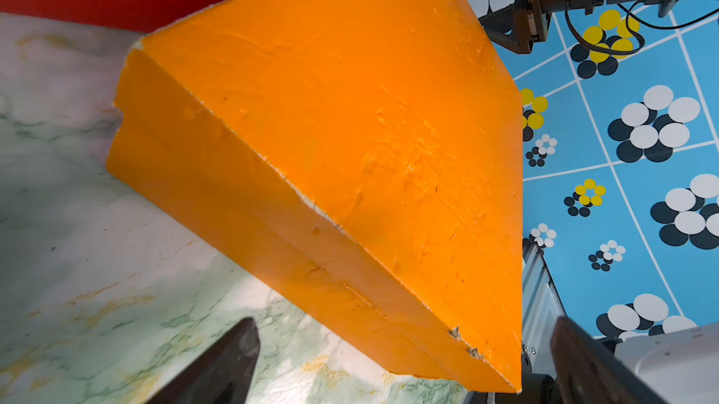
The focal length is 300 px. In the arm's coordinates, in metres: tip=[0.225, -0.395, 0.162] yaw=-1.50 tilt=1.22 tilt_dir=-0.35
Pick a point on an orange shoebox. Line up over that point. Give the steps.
Orange shoebox: pixel (351, 120)
Going straight down, the gripper lands at: (348, 338)
Gap right in the image: about -0.011 m
Gap up in the image: about 0.088 m
Image right, in the arm's axes = (cos(yaw), sin(yaw)) = (cos(-1.50), sin(-1.50)) = (0.071, -0.997)
Image up, in the arm's axes = (-sin(yaw), cos(yaw)) = (0.997, 0.071)
Move = gap right * image right + gap up * image up = -0.011 * (0.071, -0.997) + 0.088 * (0.997, 0.071) = (0.087, 0.017) m
Target = tip + move = (0.225, -0.395) + (0.087, 0.017) = (0.312, -0.378) m
Distance to move = sqrt(0.087^2 + 0.017^2) = 0.089 m
Lined up to begin with (within 0.02 m)? 0.089 >= 0.02, so no
